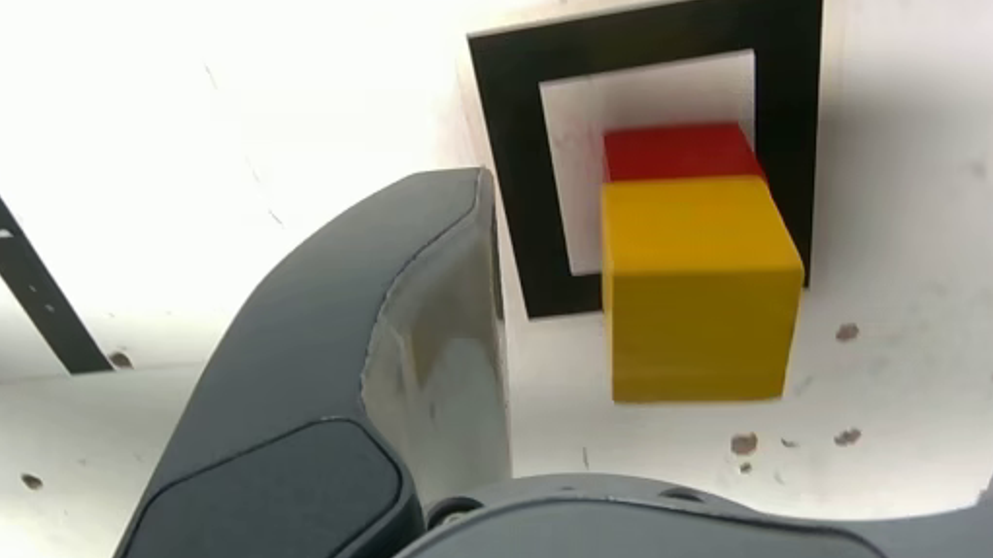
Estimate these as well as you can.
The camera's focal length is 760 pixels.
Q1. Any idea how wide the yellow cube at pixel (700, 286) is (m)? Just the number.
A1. 0.042

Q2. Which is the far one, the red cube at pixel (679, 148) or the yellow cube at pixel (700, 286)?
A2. red cube

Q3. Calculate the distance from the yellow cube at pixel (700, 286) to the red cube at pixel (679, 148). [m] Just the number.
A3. 0.063

